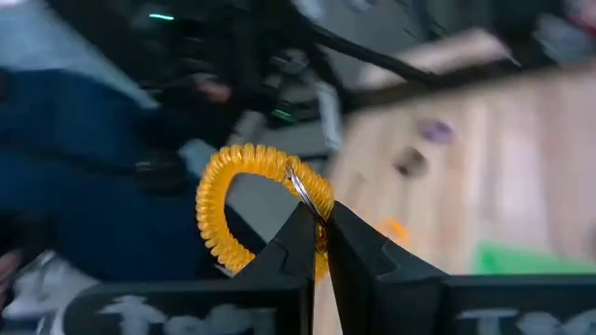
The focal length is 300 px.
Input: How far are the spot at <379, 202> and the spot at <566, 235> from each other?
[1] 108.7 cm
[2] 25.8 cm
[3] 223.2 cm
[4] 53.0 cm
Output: 2
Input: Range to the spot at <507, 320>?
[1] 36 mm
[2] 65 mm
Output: 1
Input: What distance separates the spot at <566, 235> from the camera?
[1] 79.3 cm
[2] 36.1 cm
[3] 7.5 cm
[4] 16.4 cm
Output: 2
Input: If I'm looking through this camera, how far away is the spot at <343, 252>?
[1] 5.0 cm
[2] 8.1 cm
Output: 2
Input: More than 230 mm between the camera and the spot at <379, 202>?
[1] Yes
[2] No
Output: 1
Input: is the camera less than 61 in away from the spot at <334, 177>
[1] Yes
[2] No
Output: 1
